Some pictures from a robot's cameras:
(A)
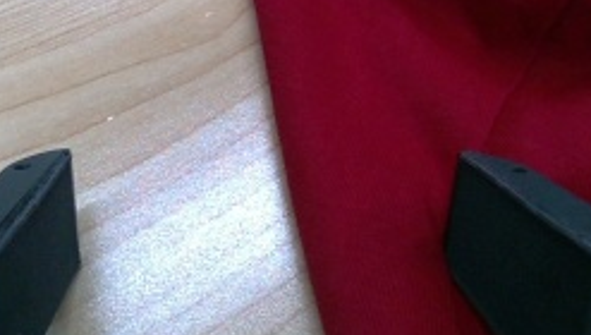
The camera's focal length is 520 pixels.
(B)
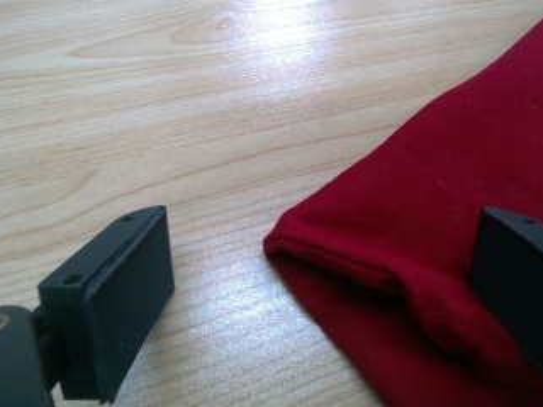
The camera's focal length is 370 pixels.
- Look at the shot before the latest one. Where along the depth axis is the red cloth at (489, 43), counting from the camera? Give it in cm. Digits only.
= 13.4
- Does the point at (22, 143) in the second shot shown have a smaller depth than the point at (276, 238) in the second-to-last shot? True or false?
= False.
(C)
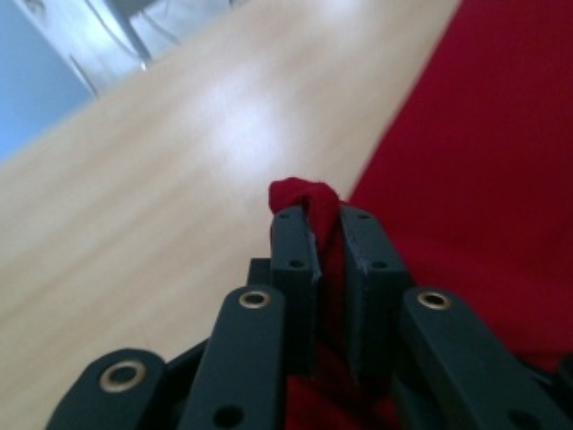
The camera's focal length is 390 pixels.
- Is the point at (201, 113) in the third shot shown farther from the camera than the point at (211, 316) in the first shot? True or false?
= True.
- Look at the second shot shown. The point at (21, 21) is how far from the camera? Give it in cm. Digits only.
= 16.4
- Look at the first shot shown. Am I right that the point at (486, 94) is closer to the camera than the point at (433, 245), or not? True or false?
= False.
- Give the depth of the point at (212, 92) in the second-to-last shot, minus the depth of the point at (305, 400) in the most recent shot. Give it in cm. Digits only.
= 4.8
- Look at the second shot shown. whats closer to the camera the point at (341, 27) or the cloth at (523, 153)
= cloth at (523, 153)
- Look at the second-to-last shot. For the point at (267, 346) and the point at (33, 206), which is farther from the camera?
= point at (33, 206)
